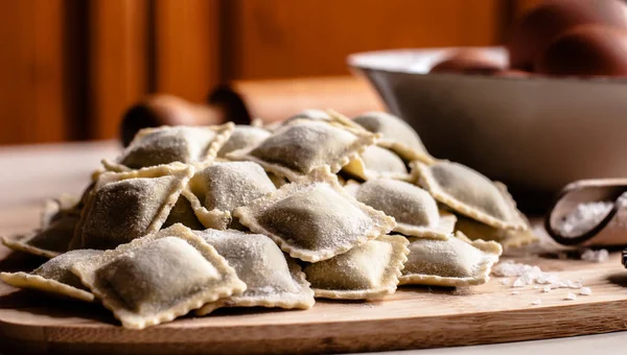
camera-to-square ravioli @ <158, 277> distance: 50 centimeters.
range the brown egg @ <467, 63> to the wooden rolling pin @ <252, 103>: 14 centimeters.
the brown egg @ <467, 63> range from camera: 74 centimeters.
